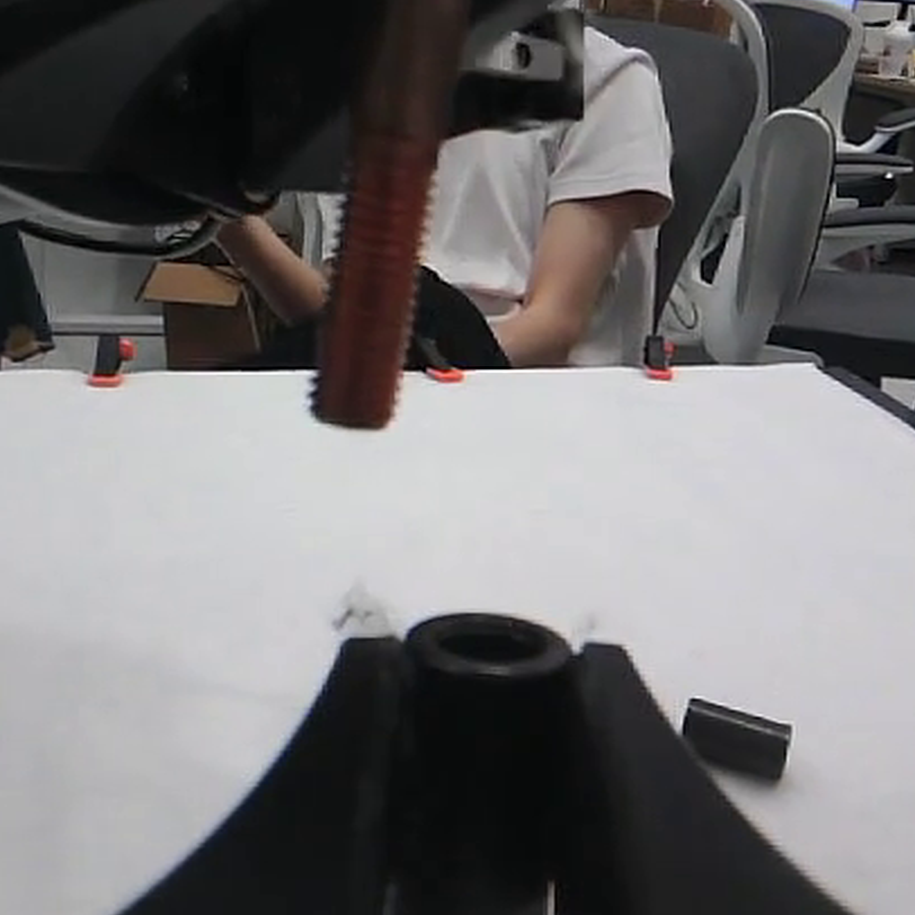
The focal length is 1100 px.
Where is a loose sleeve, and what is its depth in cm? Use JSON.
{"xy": [740, 735], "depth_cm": 35.3}
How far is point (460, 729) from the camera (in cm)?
10.1
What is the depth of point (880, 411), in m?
0.696
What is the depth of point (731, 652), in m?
0.421
